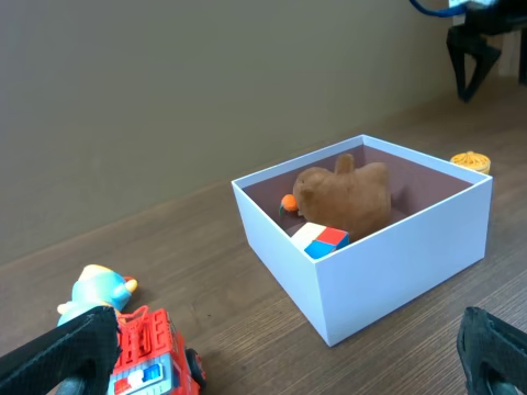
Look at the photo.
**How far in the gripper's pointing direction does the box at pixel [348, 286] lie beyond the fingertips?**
14.5 cm.

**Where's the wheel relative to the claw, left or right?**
Left.

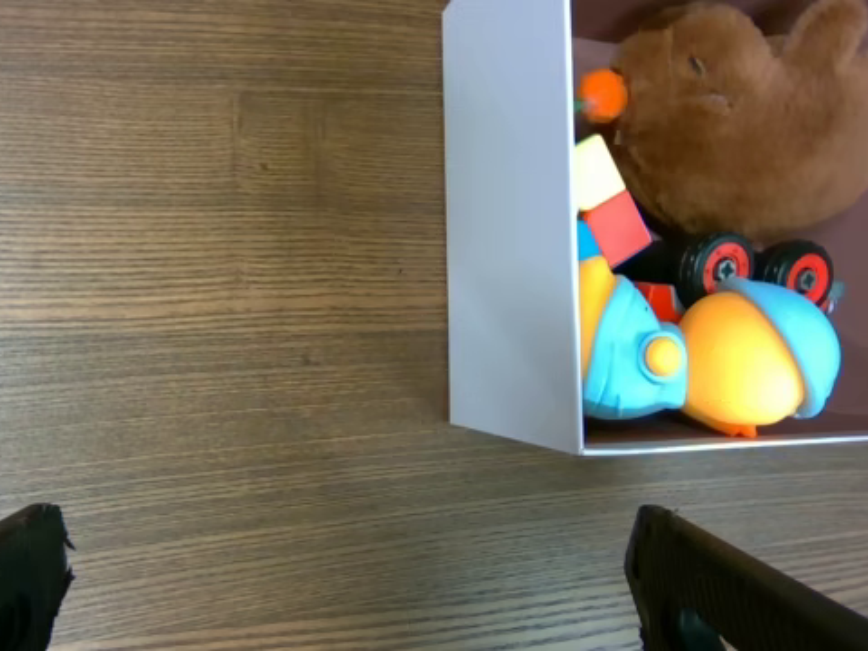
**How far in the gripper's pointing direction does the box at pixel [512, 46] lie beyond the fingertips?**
16.1 cm.

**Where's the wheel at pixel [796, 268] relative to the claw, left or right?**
Right.

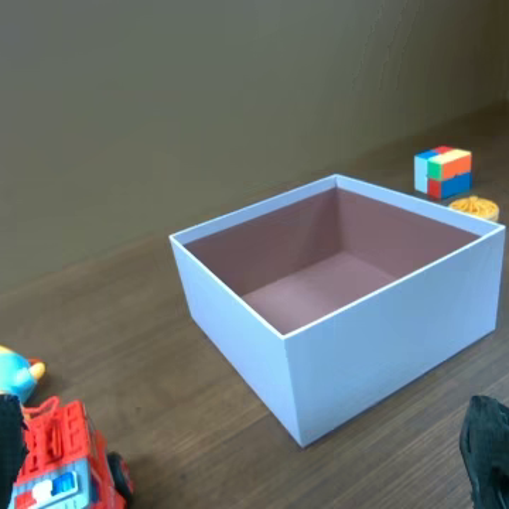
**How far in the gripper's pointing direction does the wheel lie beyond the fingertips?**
11.9 cm.

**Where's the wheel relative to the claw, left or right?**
Left.

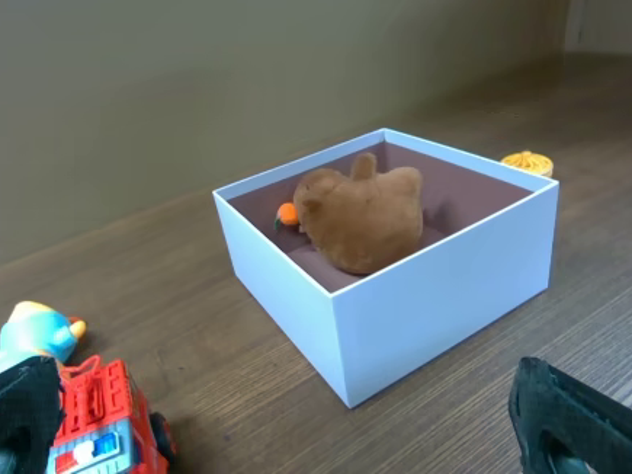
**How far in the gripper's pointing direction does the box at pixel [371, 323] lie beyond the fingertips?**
14.7 cm.

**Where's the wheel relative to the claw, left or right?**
Left.

